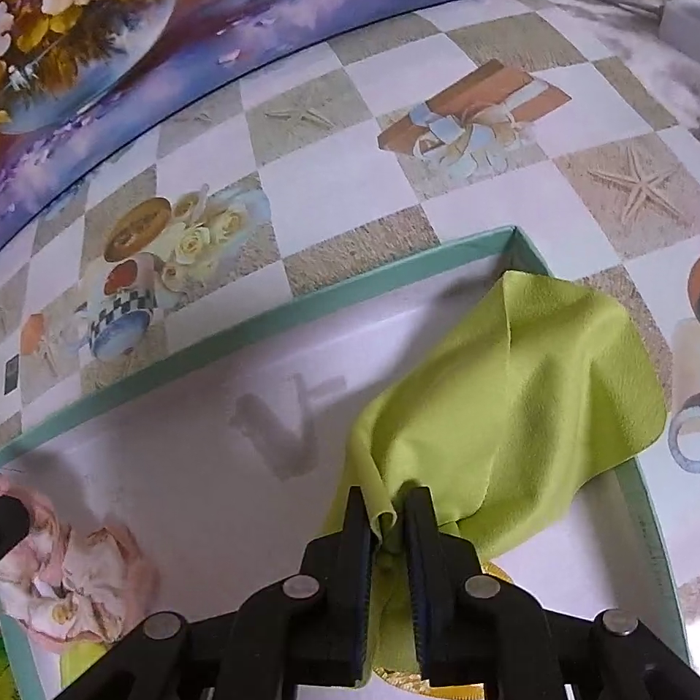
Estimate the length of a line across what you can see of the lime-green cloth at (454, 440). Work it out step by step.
Actual span ≈ 6.2 cm
Opposite edges: (398, 382), (540, 529)
Apparent span = √((540 - 398)² + (529 - 382)²) = 204 px
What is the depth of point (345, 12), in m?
0.230
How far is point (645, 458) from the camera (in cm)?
13.9
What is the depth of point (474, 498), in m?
0.124
